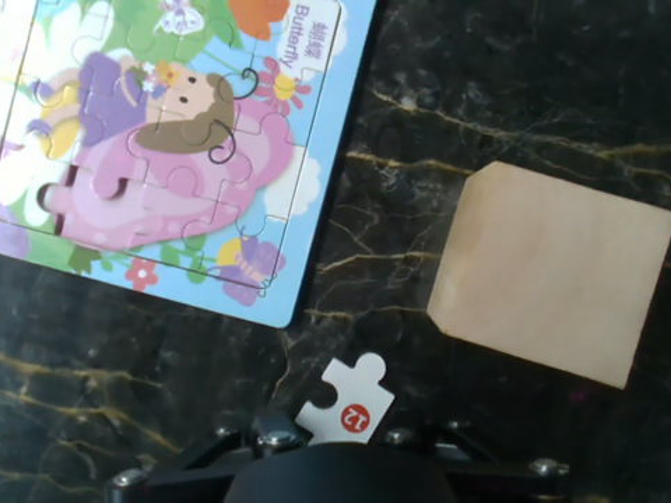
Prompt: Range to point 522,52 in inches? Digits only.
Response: 10.1

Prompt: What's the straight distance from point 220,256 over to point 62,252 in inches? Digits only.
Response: 2.6

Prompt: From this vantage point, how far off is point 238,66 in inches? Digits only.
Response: 10.2

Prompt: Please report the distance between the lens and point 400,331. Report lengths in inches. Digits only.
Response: 10.3

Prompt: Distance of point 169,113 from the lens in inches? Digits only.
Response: 10.3

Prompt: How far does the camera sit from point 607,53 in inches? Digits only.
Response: 10.0

